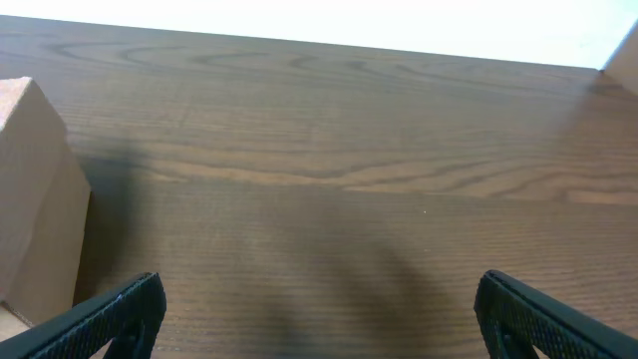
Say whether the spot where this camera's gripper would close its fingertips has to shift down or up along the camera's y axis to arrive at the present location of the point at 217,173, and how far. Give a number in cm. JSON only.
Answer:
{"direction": "up", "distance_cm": 4.0}

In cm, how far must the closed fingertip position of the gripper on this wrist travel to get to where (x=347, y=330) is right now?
12.7

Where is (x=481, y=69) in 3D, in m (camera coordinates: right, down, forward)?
(0.277, -0.182, 0.537)

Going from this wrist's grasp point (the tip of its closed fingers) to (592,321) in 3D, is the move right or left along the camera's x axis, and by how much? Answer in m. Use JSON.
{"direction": "right", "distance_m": 0.051}

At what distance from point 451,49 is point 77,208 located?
1.912 ft

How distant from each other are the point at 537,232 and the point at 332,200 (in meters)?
0.182

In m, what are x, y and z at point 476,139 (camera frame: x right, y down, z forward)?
(0.189, -0.046, 0.380)

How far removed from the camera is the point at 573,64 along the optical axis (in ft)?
1.923

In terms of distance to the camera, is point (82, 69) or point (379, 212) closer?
point (379, 212)

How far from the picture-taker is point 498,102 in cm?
45.8

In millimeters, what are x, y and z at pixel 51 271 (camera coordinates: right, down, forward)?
(-148, 52, 179)

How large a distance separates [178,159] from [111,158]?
0.061 metres

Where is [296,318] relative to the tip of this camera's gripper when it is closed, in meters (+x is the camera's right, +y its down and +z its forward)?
(-0.012, 0.055, 0.112)

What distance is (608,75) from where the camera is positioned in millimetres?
576

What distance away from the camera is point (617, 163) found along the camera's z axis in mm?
374

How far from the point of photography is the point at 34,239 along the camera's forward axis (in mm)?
167

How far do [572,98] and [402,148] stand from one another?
1.122 ft

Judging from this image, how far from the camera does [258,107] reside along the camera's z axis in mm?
386

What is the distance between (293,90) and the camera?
422 millimetres

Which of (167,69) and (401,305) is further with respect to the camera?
(167,69)

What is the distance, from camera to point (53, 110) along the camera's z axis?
21.5 centimetres

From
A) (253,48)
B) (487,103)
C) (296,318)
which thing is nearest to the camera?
(296,318)

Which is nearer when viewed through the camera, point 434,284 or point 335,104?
point 434,284

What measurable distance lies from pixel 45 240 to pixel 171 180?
114 millimetres

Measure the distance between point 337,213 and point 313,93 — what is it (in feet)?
0.673

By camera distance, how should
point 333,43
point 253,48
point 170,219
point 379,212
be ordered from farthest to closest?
point 333,43
point 253,48
point 379,212
point 170,219

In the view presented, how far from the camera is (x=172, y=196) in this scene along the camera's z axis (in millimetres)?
271
